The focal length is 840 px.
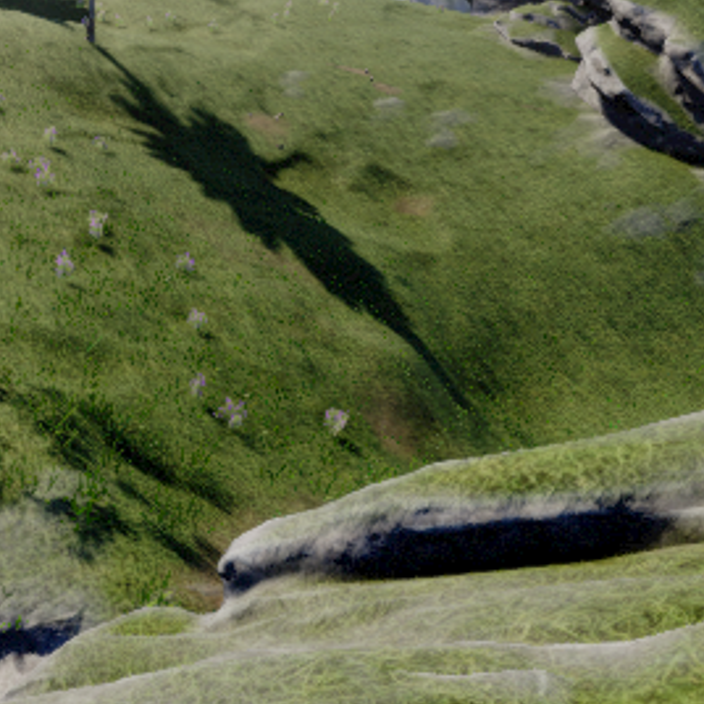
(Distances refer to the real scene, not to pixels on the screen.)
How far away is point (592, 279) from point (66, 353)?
21.9 metres

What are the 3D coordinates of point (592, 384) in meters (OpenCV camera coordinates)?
(8.01, 1.01, 29.33)

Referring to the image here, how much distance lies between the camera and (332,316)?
25.0 metres

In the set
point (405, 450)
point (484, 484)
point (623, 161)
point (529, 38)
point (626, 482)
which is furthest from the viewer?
point (529, 38)

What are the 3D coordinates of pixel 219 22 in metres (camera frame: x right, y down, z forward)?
(-7.37, -18.16, 44.59)

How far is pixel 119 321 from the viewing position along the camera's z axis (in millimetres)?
19619

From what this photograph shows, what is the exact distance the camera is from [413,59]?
1714 inches

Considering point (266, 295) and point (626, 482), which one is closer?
point (626, 482)

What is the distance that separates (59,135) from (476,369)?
16.4m

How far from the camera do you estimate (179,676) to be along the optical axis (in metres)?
4.35

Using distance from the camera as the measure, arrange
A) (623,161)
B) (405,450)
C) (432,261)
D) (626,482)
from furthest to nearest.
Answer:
(623,161) > (432,261) > (405,450) > (626,482)

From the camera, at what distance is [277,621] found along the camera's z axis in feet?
18.3

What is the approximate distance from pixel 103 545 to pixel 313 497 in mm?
6197

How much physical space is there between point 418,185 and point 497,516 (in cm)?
3121

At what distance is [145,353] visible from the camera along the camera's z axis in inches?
696

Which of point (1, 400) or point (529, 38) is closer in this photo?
point (1, 400)

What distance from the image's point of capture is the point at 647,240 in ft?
112

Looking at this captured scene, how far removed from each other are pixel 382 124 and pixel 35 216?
19.1m

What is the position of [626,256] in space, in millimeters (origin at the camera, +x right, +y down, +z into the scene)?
(10555, -3849, 33539)

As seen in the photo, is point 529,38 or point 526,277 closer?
point 526,277

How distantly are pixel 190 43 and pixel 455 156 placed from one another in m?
15.0

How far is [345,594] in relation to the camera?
5419mm

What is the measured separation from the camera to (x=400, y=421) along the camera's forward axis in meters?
23.1
